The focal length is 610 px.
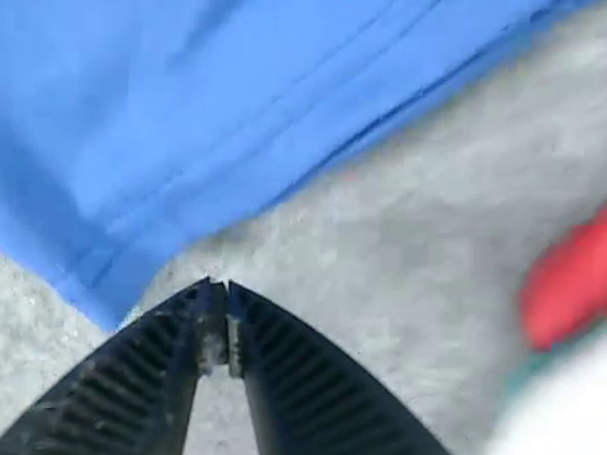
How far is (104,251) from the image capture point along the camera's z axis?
167mm

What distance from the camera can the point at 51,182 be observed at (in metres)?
0.16

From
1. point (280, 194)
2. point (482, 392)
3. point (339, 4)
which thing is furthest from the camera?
point (482, 392)

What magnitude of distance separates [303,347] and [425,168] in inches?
2.65

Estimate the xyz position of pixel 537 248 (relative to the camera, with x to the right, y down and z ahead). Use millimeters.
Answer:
(63, 6, 170)

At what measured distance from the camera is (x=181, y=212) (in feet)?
0.53

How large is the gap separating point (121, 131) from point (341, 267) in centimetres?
7.0

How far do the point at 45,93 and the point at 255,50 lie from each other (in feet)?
0.17

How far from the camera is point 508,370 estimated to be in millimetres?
192

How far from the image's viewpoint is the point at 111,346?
108 millimetres

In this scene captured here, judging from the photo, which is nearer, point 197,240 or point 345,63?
point 345,63

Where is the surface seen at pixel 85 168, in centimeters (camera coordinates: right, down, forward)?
(-5.8, -1.5, 15.8)

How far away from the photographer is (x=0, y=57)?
143mm

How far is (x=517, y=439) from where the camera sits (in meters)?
0.15

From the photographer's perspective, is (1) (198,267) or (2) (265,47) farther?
(1) (198,267)

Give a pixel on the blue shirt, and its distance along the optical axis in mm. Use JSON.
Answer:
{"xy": [178, 50], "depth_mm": 143}

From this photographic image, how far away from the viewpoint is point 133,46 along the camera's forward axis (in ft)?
0.47

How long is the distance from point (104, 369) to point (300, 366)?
0.03 m
